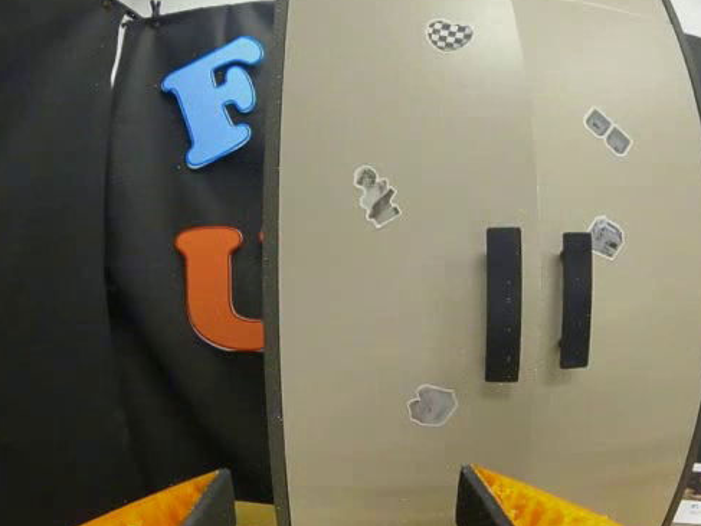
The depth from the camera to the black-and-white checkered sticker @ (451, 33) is 40 centimeters.
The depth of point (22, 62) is 63 centimeters.
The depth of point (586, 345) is 38 centimeters.
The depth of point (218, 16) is 99 centimeters.
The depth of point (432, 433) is 40 centimeters.
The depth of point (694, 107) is 39 centimeters.
